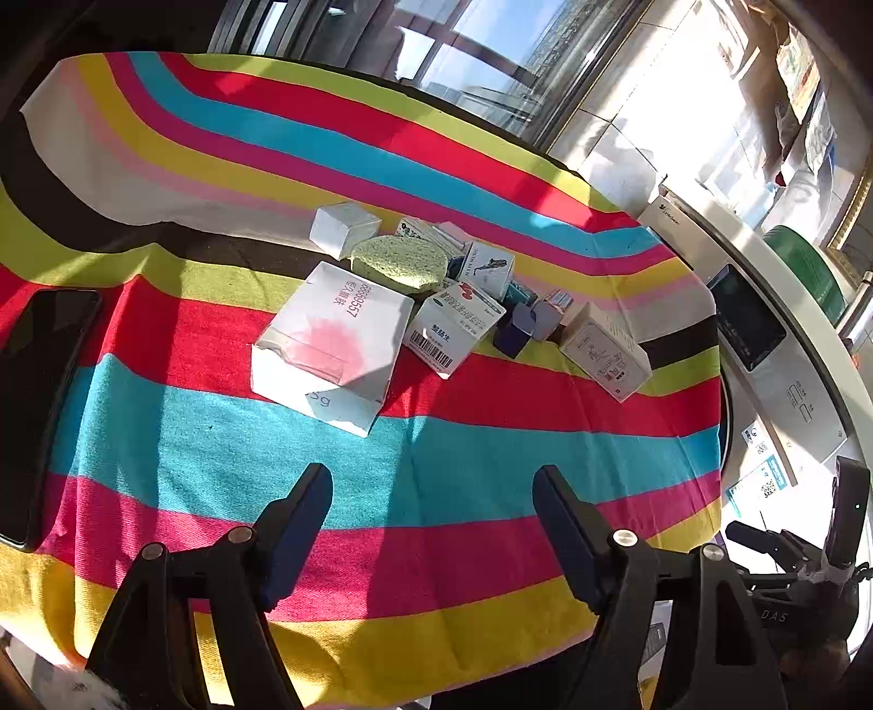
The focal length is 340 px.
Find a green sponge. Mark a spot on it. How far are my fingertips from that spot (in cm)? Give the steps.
Where the fingertips would meet: at (431, 461), depth ≈ 13.1 cm
Green sponge: at (399, 262), depth ≈ 25.2 cm
Ahead = object depth - fingertip depth = 25.2 - 13.1 = 12.1 cm
Right of the fingertips ≈ -2.5 cm
Down from the fingertips ≈ -12.2 cm
Total distance = sqrt(ahead^2 + right^2 + down^2) = sqrt(12.1^2 + (-2.5)^2 + (-12.2)^2) = 17.4 cm
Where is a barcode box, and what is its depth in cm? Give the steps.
Location: (453, 328)
Edges: (424, 300), (476, 345)
Apparent size = sqrt((476 - 424)^2 + (345 - 300)^2) = 69 px
Actual size ≈ 4.2 cm
Depth = focal length * actual size / apparent size = 340 * 4.2 / 69 = 20.7 cm
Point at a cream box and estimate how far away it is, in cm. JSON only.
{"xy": [603, 350], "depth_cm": 30.7}
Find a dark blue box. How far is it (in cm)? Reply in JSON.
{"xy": [516, 328], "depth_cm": 26.5}
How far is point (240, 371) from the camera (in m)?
0.161
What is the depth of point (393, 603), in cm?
12.1
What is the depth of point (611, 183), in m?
0.526
